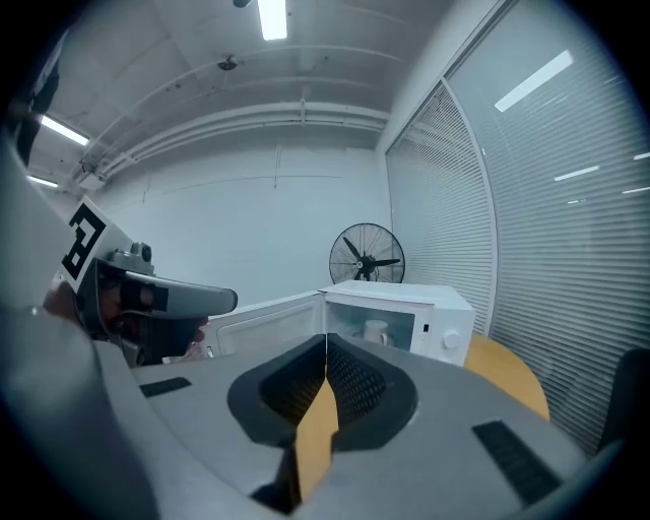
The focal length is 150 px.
Question: Is the white cup at x=375, y=332 or is the surface at x=201, y=230 the farther one from the camera?
Answer: surface at x=201, y=230

Question: Report the depth value at the surface at x=322, y=153. Measure in metres. Number only.
Answer: 1.81

Question: Give the depth of the surface at x=333, y=230 relative to the camera. Measure in metres. Number only.
Answer: 1.79

Question: Looking at this photo, would you say the surface at x=332, y=134 is nearer to the camera than the surface at x=372, y=256? True or false?
Answer: false

Question: For this image, is the surface at x=385, y=220 less than 2 m away from the camera? True or false?
Answer: true

